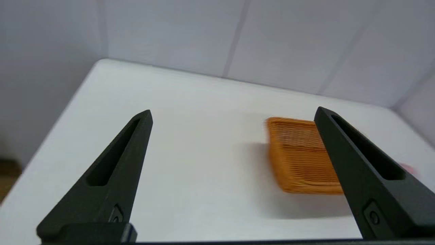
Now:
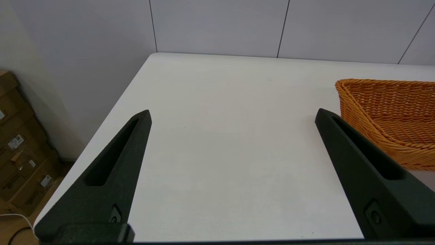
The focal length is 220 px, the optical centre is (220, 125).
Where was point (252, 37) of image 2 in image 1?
[202, 58]
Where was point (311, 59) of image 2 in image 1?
[253, 83]
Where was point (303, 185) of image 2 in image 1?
[230, 210]
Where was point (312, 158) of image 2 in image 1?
[240, 185]
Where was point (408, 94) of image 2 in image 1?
[318, 132]
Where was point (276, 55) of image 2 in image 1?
[222, 75]
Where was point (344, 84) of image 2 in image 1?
[272, 122]
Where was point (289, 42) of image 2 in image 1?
[235, 67]
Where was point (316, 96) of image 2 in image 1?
[252, 123]
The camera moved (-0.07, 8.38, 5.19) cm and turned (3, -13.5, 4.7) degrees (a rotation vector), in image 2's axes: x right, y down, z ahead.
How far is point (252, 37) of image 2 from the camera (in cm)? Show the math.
Same point in image 1: (202, 58)
Lens distortion: small
Without the rotation = (202, 58) rotated by (-3, 13.5, -4.7) degrees = (249, 70)
Disparity in y = 70 - 37 = 33 px
Pixels from centre = 70 - 125 = -55 px
Depth = (focal length · move down - pixels from centre · move ahead) / disparity = (220 · 8.38 - (-55) · 5.19) / 33 = (1843.6 - (-285.45)) / 33 = 2129.05 / 33 = 64.5 cm
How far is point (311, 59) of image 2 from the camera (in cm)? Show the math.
Same point in image 1: (253, 83)
Lens distortion: small
Without the rotation = (253, 83) rotated by (-3, 13.5, -4.7) degrees = (305, 88)
Disparity in y = 88 - 59 = 29 px
Pixels from centre = 88 - 125 = -37 px
Depth = (focal length · move down - pixels from centre · move ahead) / disparity = (220 · 8.38 - (-37) · 5.19) / 29 = (1843.6 - (-192.03)) / 29 = 2035.63 / 29 = 70.2 cm
